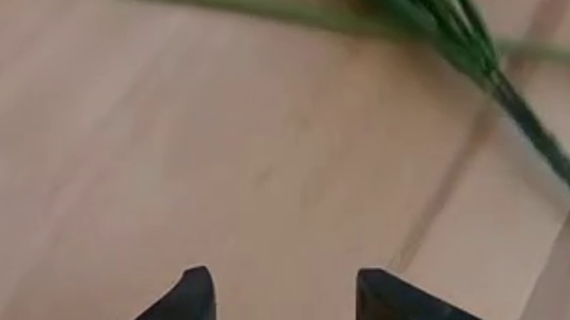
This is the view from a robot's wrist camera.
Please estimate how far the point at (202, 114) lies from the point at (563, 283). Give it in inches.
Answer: Straight line: 5.1 inches.
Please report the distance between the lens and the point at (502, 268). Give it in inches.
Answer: 7.7 inches from the camera.
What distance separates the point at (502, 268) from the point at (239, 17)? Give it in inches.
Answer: Straight line: 4.4 inches.
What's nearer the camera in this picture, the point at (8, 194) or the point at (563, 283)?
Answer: The point at (8, 194), by the look of it.
